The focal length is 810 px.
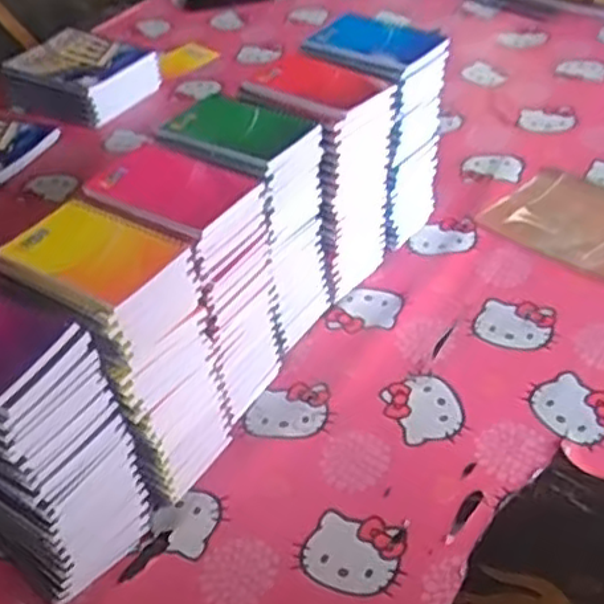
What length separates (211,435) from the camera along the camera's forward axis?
72.9 centimetres

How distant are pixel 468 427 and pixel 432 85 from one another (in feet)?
1.193

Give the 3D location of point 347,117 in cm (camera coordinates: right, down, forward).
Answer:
(4.2, -17.0, 75.5)

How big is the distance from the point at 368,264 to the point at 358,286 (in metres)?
0.028

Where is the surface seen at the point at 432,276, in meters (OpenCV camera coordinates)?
(0.150, -0.030, 0.933)

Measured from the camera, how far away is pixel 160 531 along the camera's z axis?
68.7 centimetres

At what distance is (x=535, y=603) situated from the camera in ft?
2.027

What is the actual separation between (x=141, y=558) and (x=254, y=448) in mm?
146

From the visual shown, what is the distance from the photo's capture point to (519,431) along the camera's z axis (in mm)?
749

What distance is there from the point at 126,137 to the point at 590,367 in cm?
76.1

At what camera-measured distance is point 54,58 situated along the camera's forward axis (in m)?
1.335

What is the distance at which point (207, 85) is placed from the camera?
4.438 ft

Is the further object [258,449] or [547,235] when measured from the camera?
[547,235]

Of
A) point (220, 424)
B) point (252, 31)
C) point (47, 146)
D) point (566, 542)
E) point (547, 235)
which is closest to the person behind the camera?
point (566, 542)

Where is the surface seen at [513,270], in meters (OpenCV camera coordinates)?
(0.242, -0.035, 0.926)

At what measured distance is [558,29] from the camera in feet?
4.965

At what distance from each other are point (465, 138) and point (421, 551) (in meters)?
0.675

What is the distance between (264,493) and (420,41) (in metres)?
0.492

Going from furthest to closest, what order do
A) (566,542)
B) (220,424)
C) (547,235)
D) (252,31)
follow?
(252,31) > (547,235) > (220,424) > (566,542)

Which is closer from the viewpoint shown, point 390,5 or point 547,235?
point 547,235

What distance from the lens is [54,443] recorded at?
0.565m

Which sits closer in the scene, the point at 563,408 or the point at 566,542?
the point at 566,542

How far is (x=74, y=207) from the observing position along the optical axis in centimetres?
66.7
